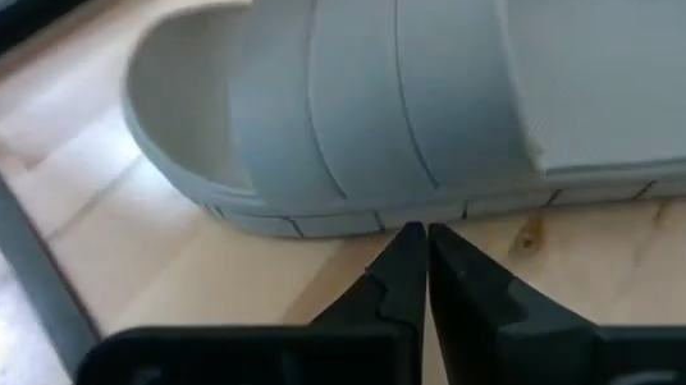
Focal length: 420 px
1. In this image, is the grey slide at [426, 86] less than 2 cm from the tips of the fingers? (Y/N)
N
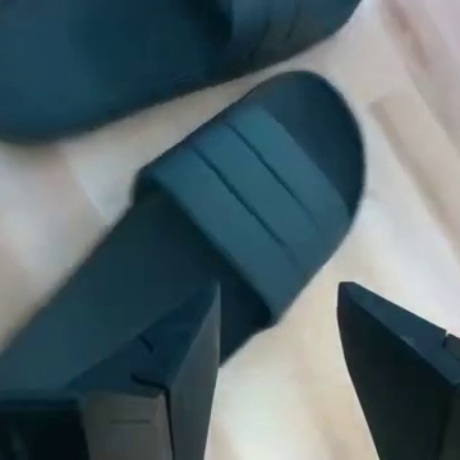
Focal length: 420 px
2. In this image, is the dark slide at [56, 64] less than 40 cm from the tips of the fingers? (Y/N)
Y
